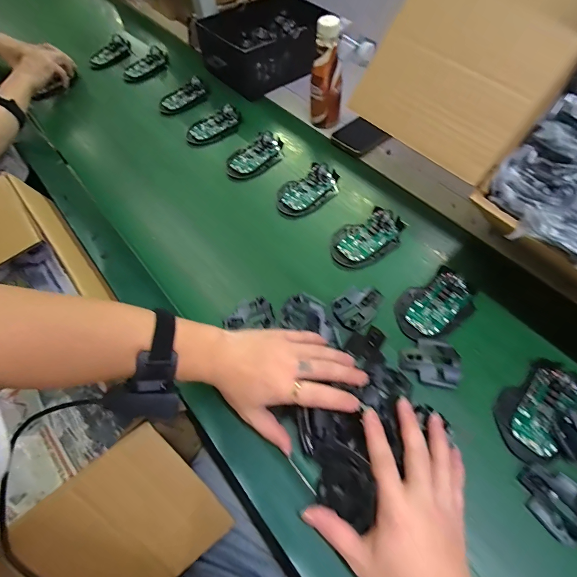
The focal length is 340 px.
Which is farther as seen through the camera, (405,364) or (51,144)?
(51,144)

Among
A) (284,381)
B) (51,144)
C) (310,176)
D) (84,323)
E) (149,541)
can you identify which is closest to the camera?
(84,323)

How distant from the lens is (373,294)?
44.3 centimetres

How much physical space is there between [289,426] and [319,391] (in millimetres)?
76

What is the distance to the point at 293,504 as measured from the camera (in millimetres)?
343

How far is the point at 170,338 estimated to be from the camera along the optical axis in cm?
32.3

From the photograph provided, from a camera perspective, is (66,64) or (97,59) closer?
(66,64)

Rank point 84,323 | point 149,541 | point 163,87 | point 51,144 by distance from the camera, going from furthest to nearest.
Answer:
point 163,87 > point 51,144 > point 149,541 > point 84,323

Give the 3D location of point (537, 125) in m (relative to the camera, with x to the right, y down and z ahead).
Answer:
(0.255, -0.167, 0.347)

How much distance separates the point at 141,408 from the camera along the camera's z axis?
34.4cm

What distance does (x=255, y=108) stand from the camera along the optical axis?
2.441 feet

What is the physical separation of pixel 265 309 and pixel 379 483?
239 millimetres

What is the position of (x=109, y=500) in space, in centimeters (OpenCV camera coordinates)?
(-18.3, 21.7, 34.7)

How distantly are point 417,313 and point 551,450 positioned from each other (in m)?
0.190

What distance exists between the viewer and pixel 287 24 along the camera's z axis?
0.753m

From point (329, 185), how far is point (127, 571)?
0.562 m

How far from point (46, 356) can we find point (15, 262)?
0.377 metres

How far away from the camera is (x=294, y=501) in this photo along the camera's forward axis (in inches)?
13.57

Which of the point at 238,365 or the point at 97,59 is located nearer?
the point at 238,365

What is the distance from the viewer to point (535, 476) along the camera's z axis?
1.098 feet

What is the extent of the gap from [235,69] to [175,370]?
2.003 ft

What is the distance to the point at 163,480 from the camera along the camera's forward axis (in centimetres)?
37.3

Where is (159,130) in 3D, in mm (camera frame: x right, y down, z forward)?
(-265, -325, 698)
